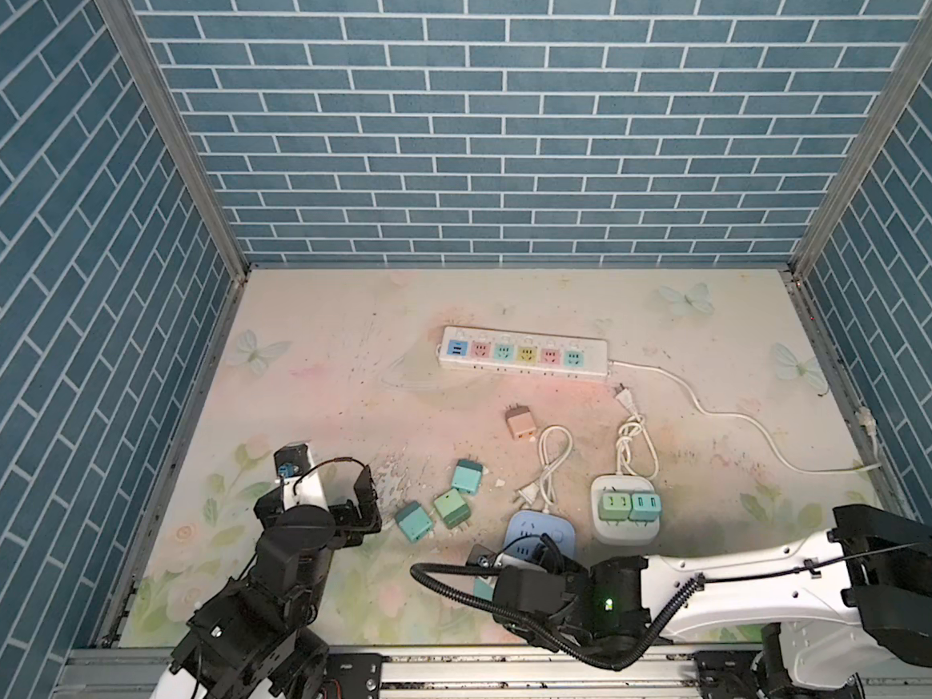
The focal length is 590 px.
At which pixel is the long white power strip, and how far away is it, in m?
(459, 348), 1.065 m
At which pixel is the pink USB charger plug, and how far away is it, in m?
(521, 420), 0.985 m
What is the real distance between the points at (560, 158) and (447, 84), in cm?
24.2
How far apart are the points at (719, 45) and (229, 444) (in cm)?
101.3
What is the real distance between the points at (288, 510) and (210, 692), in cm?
16.0
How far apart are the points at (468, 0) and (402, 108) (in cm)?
20.7
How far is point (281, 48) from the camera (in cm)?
91.6
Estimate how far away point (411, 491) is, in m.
0.927
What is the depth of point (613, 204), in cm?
115.5
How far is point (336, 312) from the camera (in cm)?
116.4
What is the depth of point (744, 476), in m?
0.950
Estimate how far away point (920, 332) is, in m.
0.927
